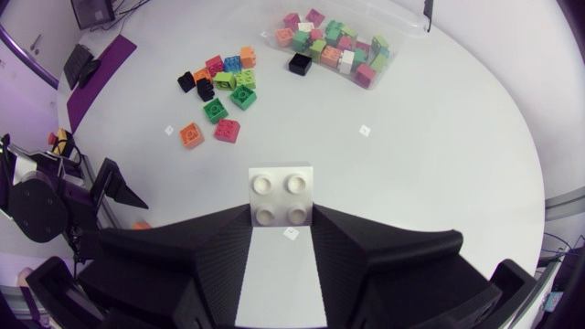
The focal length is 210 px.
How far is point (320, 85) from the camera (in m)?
0.35
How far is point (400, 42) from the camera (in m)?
0.20
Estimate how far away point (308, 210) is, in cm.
9.7
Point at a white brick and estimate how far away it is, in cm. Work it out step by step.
Location: (284, 196)
Edges: (249, 195), (312, 195)
Size in the image = 312 - 249 = 63 px
Physical size ~ 3.0 cm
Distance from the camera = focal length * physical size / size in the image = 210 * 3.0 / 63 = 10.0 cm
